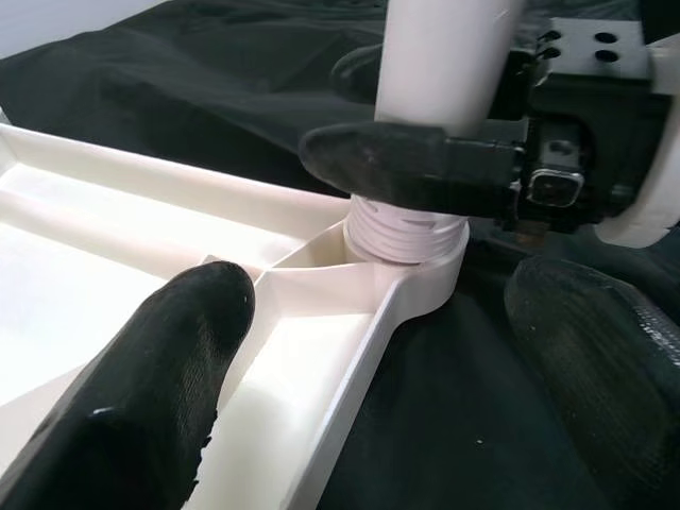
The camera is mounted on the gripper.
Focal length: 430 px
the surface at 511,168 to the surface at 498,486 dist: 107 mm.
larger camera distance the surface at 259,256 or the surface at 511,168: The surface at 259,256.
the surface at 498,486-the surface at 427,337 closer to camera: The surface at 498,486.
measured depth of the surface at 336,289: 182 mm.
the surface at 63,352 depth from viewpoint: 209 mm.
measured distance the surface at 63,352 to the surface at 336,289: 142 mm.
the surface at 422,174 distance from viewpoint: 122 mm.
